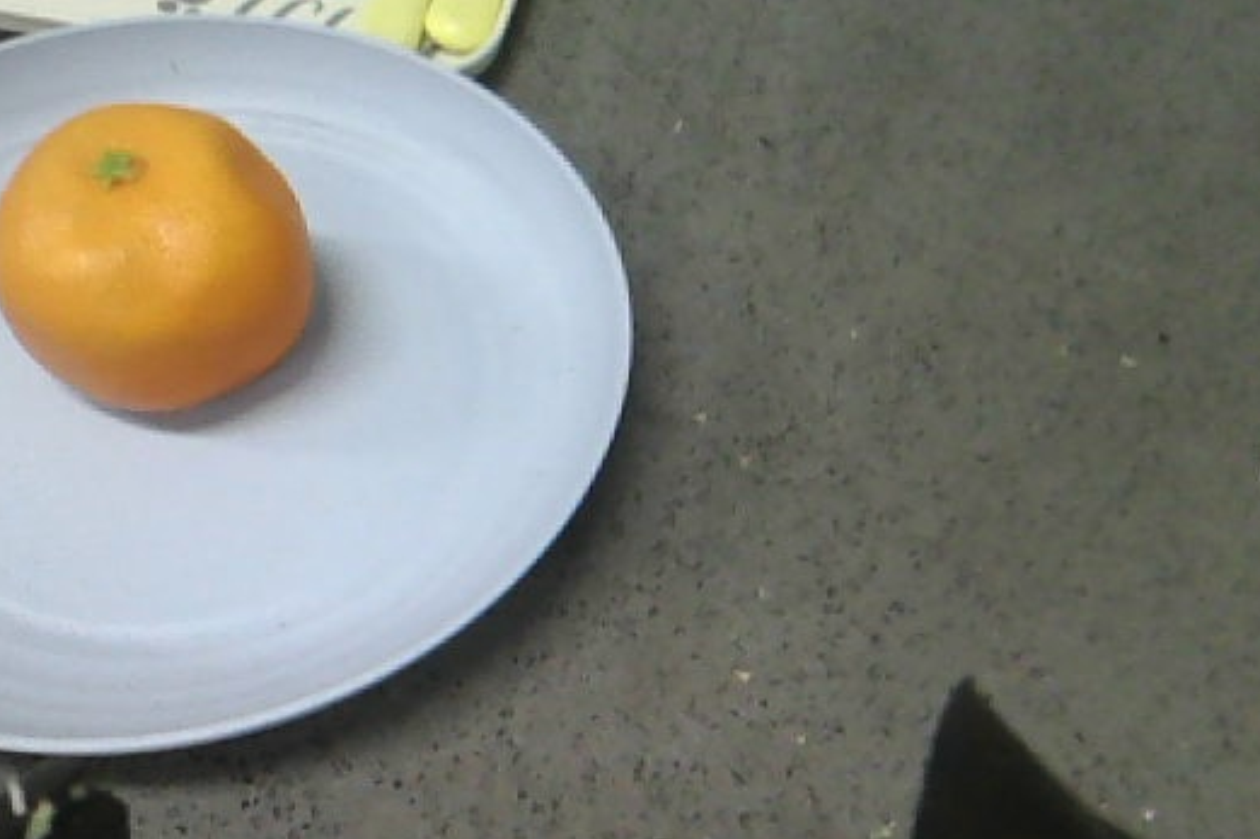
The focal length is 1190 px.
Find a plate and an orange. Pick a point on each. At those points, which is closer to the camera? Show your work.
Plate: pixel (402, 492), depth: about 29.0 cm
Orange: pixel (151, 255), depth: about 25.8 cm
Comparison: 25.8 < 29.0
Closer to the camera: orange
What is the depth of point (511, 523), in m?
0.27
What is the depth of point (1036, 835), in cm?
9.3
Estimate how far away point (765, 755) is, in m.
0.26
